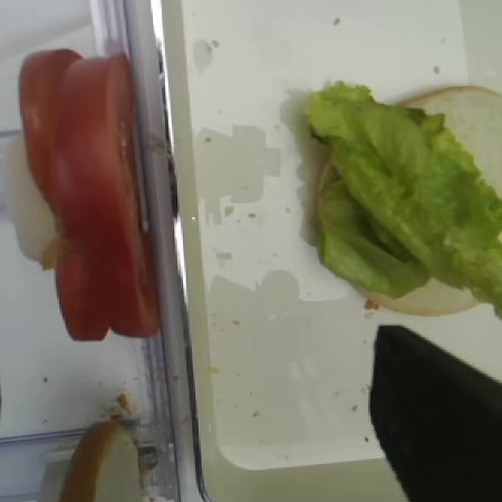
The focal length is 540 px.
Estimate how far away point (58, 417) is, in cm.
25.2
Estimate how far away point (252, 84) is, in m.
0.209
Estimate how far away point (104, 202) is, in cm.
14.7
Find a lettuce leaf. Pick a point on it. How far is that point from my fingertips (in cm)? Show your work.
Where the fingertips would meet: pixel (186, 366), depth ≈ 12.1 cm
Lettuce leaf: pixel (415, 199), depth ≈ 18.0 cm
Ahead = object depth - fingertip depth = 18.0 - 12.1 = 5.9 cm
Right of the fingertips ≈ 7.5 cm
Down from the fingertips ≈ -4.1 cm
Distance = √(ahead² + right² + down²) = √(5.9² + 7.5² + (-4.1)²) = 10.4 cm
